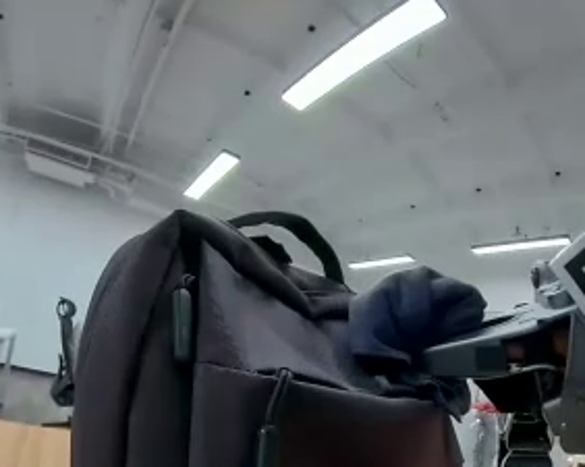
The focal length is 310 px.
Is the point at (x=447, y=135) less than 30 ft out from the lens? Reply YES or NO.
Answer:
YES
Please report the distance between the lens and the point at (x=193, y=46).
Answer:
9.5 ft
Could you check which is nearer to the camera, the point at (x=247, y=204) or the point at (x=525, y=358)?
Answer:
the point at (x=525, y=358)
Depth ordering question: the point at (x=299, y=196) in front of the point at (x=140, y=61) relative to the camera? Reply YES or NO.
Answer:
NO
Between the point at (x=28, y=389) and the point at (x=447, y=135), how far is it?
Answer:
18.4 ft
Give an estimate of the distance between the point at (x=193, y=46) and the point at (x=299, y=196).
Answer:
9.8 ft
